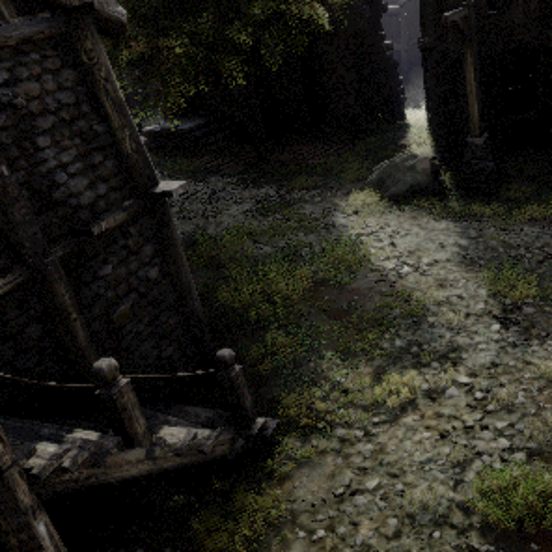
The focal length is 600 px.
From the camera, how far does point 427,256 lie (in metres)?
13.7

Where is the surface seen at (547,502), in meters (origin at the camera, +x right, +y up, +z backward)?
(3.46, -2.87, -7.28)

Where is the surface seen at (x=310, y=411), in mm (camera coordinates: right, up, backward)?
(640, -2285, -10162)

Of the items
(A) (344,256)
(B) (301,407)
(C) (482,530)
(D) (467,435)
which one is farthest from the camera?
(A) (344,256)

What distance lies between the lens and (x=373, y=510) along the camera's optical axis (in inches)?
314

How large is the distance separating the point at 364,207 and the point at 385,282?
4.61 metres

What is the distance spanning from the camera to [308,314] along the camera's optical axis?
1234cm

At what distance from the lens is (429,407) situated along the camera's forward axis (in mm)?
9490

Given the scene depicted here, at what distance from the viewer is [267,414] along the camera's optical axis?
1036cm

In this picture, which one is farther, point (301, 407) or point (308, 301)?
point (308, 301)

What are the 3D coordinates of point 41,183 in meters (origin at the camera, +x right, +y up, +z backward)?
(-3.20, 1.30, -8.70)

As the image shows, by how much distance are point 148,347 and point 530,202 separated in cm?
1110

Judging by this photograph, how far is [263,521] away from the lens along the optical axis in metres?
8.28

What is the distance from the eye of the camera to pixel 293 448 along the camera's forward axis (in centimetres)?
932

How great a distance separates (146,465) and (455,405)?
4.87 meters

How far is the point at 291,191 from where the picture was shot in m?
19.4

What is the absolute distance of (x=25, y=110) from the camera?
8.52 meters

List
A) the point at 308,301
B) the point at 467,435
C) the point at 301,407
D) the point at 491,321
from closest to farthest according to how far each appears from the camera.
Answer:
1. the point at 467,435
2. the point at 301,407
3. the point at 491,321
4. the point at 308,301

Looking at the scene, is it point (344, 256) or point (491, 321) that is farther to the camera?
point (344, 256)

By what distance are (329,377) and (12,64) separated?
694 cm

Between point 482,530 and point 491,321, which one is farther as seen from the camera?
point 491,321

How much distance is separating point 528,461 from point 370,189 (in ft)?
36.4

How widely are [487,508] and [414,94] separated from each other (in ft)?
101
